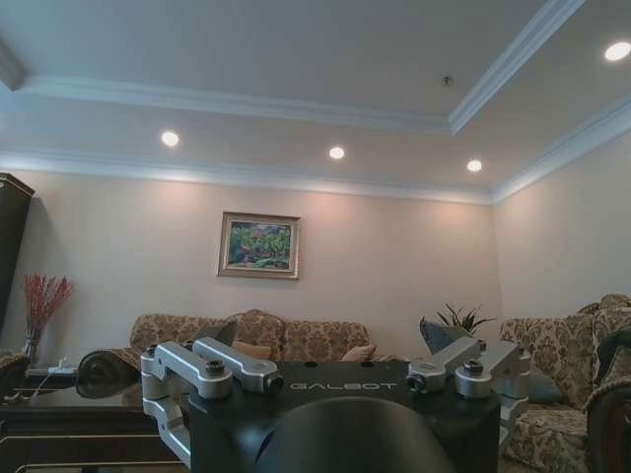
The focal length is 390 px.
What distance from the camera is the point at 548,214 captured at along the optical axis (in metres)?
3.52

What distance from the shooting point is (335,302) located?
3778 mm

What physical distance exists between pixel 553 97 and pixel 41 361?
458.1cm

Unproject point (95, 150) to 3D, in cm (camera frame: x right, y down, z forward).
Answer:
(-210.6, -86.0, 373.7)

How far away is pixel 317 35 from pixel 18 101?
7.866ft

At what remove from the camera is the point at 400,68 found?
8.842 feet

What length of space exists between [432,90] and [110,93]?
245.0 cm

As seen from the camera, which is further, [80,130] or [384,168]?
[384,168]

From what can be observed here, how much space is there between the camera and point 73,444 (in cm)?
137.2

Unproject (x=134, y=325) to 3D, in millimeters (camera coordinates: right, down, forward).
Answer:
(-1471, 730, 3197)

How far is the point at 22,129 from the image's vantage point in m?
3.37

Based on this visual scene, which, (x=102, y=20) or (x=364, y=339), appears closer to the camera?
(x=102, y=20)

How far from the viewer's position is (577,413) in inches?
71.35

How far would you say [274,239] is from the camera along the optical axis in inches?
151.97

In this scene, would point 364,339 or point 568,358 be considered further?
point 364,339

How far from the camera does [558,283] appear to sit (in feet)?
10.88

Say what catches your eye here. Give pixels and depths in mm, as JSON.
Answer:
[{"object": "framed painting", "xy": [258, 245], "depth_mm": 3820}]

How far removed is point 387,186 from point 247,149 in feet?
5.16
